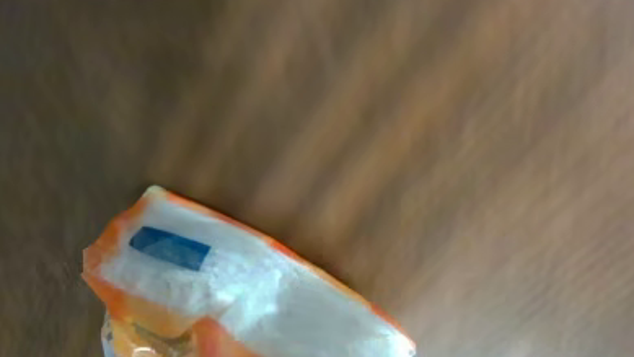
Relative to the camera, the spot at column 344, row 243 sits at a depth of 90 millimeters.
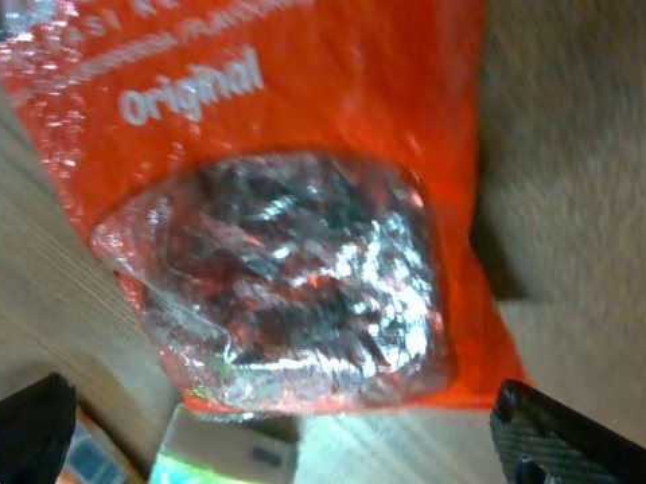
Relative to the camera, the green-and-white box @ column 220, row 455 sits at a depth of 165 millimeters.
